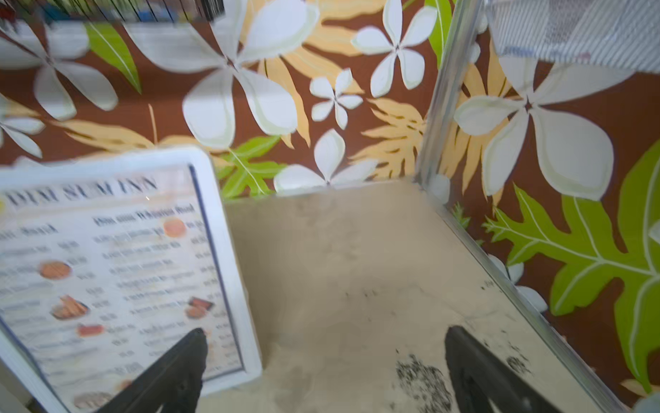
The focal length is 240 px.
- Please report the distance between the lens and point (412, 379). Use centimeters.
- 25.3 centimeters
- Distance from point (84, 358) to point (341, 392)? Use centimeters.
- 22.1 centimeters
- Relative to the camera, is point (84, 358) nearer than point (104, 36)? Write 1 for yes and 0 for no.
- 1
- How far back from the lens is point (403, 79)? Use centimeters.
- 44.3 centimeters
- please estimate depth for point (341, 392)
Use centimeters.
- 24.3 centimeters
